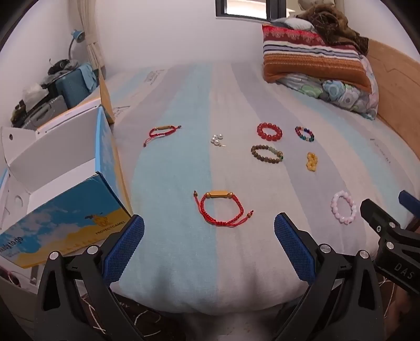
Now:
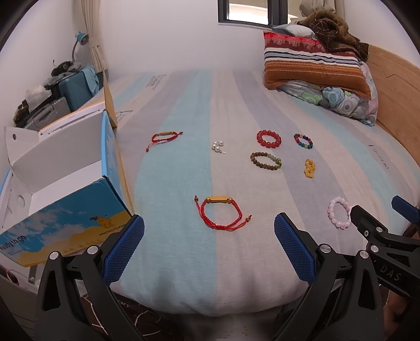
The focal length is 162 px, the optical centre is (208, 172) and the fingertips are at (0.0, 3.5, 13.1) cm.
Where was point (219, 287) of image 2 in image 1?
[220, 286]
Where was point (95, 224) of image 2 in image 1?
[90, 223]
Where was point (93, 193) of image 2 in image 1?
[87, 191]
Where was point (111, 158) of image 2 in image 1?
[106, 154]
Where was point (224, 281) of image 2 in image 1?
[225, 280]
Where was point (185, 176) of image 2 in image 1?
[184, 171]
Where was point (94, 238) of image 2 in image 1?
[91, 237]
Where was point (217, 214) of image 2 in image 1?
[217, 210]
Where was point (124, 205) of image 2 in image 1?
[120, 202]
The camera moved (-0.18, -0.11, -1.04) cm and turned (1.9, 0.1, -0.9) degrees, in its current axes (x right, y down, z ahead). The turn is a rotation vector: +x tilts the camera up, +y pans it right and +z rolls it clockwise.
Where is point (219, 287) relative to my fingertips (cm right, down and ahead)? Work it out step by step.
In image 1: (220, 286)
Lens distortion: too large to triangulate
Depth ≈ 16.7 cm
Right of the camera ≈ 1.4 cm
Down from the camera ≈ 14.7 cm
Offset = (right, down, depth) − fingertips = (1.4, 14.7, 16.7) − (0.0, 3.5, 13.1) = (1.4, 11.2, 3.6) cm
Between the fingers? no
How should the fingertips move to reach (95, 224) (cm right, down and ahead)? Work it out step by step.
In image 1: (90, 223)
Lens distortion: too large to triangulate
Depth ≈ 17.5 cm
Right of the camera ≈ -15.8 cm
Down from the camera ≈ 7.3 cm
Offset = (right, down, depth) − fingertips = (-15.8, 7.3, 17.5) − (0.0, 3.5, 13.1) = (-15.8, 3.8, 4.4) cm
Between the fingers? no
